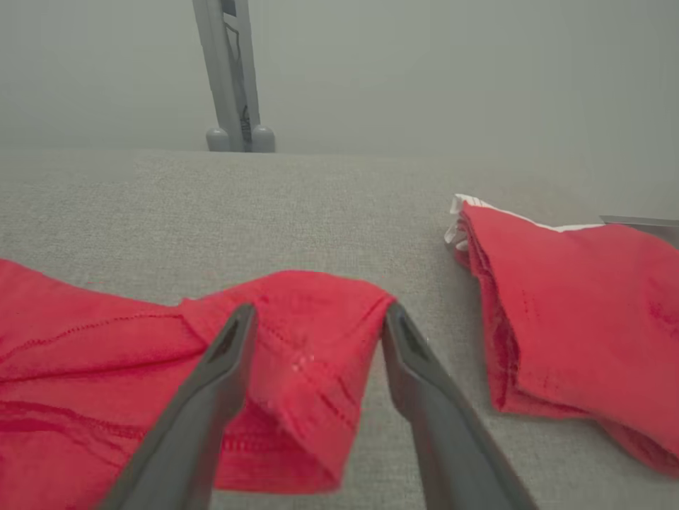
Estimate depth: pixel (622, 161).
Answer: Approx. 664 mm.
Estimate depth: the garment near (38, 355).
Answer: Approx. 159 mm.
Estimate depth: pixel (79, 94).
Answer: Approx. 512 mm.
Estimate depth: pixel (395, 185).
Answer: Approx. 343 mm.
Estimate depth: pixel (464, 363).
Answer: Approx. 215 mm.
